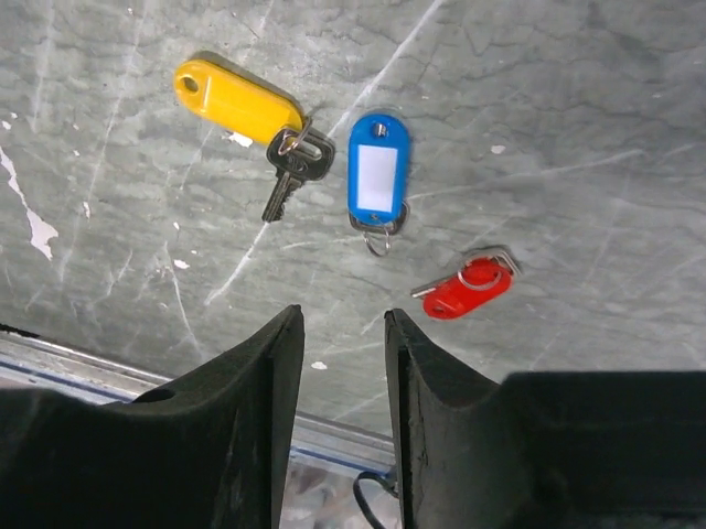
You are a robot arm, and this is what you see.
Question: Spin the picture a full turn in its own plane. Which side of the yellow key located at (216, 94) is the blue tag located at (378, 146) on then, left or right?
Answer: right

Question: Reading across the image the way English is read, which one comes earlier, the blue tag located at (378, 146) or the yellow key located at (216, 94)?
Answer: the yellow key

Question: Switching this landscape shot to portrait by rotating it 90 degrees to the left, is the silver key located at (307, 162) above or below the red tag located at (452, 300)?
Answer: below

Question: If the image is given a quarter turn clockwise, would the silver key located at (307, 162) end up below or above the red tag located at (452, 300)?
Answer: above

